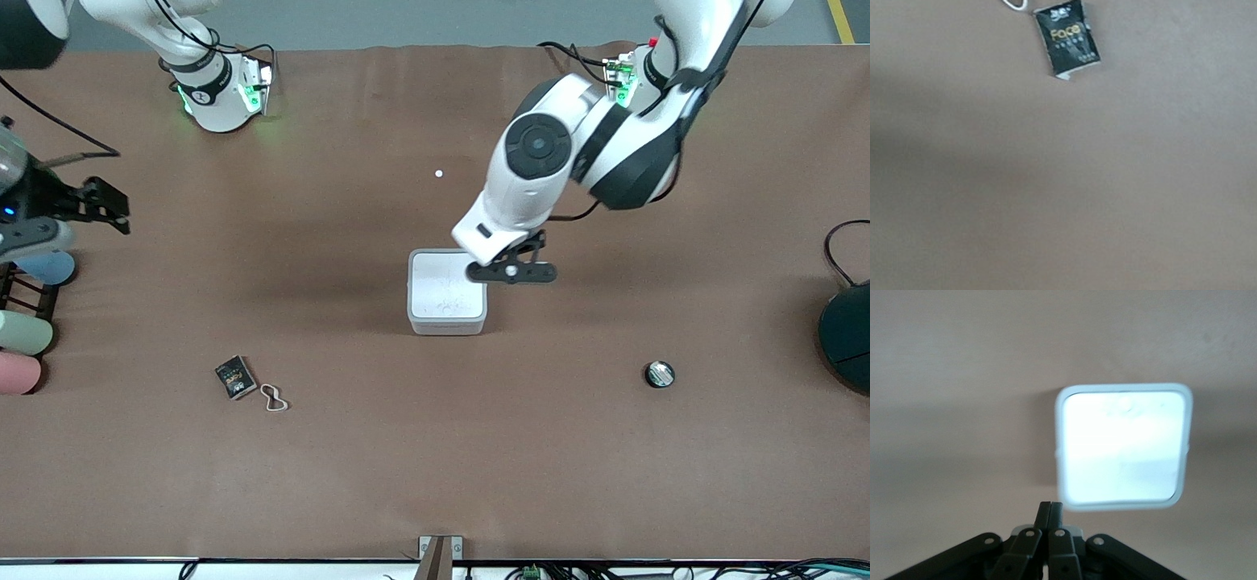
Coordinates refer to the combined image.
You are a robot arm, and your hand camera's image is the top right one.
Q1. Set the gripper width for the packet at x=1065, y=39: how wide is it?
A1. Approximately 5.2 cm.

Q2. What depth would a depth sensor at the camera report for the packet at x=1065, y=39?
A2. Approximately 50.9 cm.

